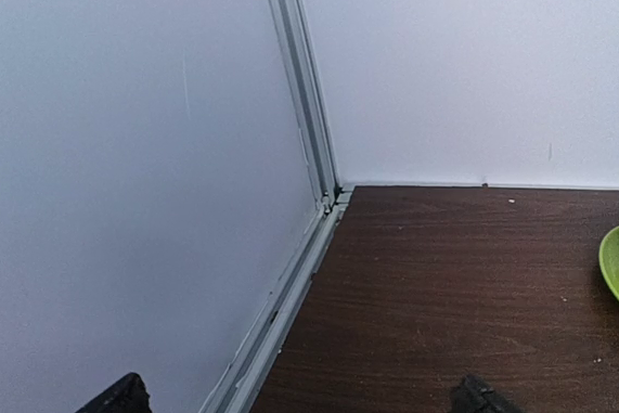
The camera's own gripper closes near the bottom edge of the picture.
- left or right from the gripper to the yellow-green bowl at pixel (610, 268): right
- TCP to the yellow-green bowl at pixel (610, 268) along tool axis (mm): 138
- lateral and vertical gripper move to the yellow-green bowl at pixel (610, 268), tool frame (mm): right: 280, down: 59
